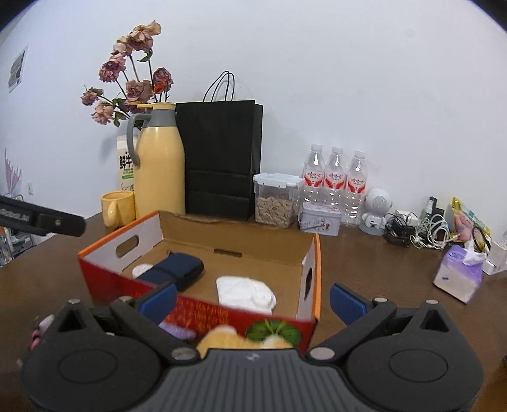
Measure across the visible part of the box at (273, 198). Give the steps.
Actual size ≈ 11.4 cm
Edge pixels: (255, 196), (298, 203)
Apparent size = sqrt((298 - 255)^2 + (203 - 196)^2) = 44 px
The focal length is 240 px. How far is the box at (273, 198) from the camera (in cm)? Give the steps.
Depth = focal length * actual size / apparent size = 240 * 11.4 / 44 = 62.2 cm
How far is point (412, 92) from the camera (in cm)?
50.9
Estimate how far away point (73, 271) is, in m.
0.345
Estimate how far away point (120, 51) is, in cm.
44.0
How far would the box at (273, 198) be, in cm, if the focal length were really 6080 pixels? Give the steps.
Depth = focal length * actual size / apparent size = 6080 * 11.4 / 44 = 1575.3 cm
